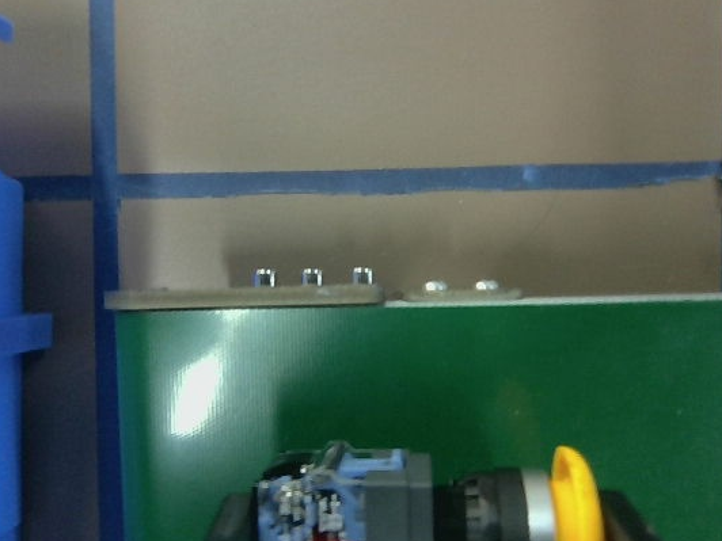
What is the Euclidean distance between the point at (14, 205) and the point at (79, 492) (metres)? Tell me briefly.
Roughly 0.116 m in a straight line.

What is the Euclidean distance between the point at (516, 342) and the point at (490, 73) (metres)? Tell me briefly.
Roughly 0.119 m in a straight line.

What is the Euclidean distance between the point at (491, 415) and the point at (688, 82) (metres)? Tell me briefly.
Roughly 0.158 m in a straight line.

